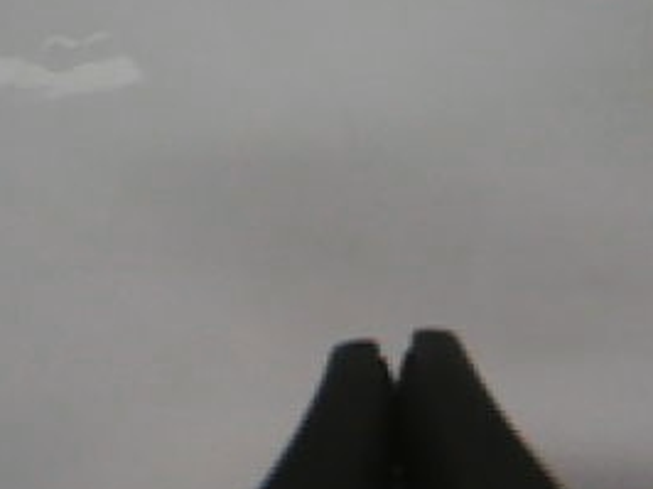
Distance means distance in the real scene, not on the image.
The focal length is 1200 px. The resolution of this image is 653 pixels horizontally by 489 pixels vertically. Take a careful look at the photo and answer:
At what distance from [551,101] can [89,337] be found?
10.3cm

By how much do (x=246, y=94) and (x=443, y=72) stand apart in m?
0.037

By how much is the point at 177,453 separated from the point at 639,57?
117 mm

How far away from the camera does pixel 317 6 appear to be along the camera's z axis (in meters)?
0.203

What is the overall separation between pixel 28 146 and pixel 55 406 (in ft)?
0.173

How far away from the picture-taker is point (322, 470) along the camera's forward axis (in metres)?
0.091

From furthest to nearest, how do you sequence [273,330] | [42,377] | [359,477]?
[42,377], [273,330], [359,477]

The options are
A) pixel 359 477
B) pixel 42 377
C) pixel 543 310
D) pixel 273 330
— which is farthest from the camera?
pixel 42 377

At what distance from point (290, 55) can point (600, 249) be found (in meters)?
0.062

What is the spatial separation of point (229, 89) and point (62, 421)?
3.10 inches

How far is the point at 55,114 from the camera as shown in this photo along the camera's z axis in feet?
0.753

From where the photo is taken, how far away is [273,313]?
223 mm

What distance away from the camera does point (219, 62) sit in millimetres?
213

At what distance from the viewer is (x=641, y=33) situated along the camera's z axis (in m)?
0.184

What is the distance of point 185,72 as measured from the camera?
0.216 meters

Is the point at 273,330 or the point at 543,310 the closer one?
the point at 543,310

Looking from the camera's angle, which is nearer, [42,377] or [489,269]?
[489,269]

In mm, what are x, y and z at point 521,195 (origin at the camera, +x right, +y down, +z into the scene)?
(32, -8, 199)

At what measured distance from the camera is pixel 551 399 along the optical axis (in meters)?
0.208

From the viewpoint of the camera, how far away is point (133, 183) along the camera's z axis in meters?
0.227

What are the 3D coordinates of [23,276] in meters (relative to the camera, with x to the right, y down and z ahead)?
(-0.059, 0.006, 0.242)

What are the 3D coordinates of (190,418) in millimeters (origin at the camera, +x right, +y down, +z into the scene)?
(-26, 33, 237)

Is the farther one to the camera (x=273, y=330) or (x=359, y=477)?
(x=273, y=330)
